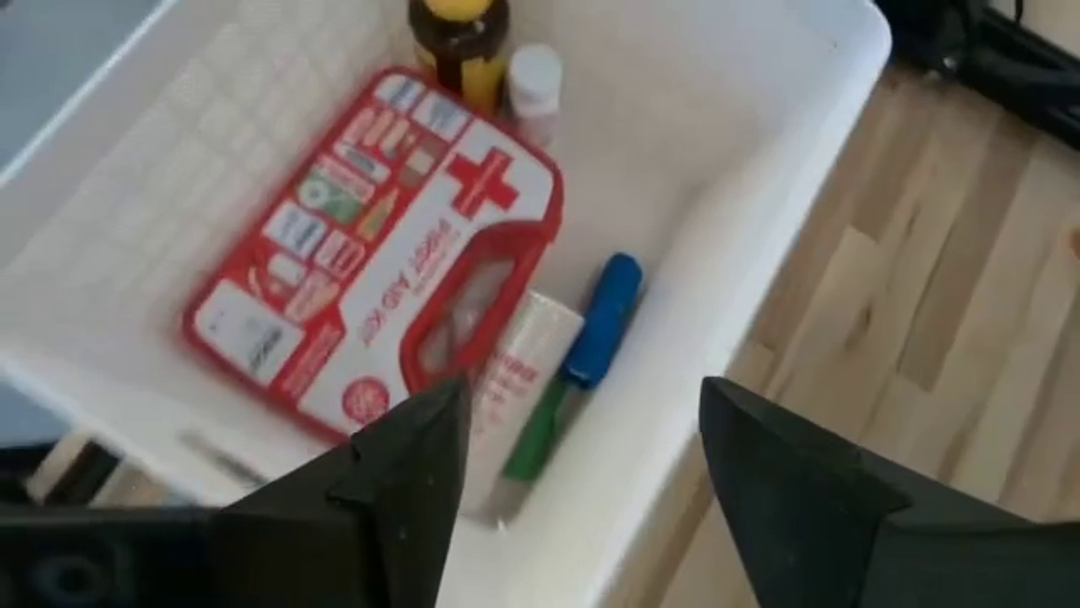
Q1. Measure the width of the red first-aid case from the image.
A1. 6.8in.

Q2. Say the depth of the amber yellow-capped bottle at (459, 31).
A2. 14.2in.

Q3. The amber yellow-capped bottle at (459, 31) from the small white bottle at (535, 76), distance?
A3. 2.4in.

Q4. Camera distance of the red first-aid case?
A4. 13.9in.

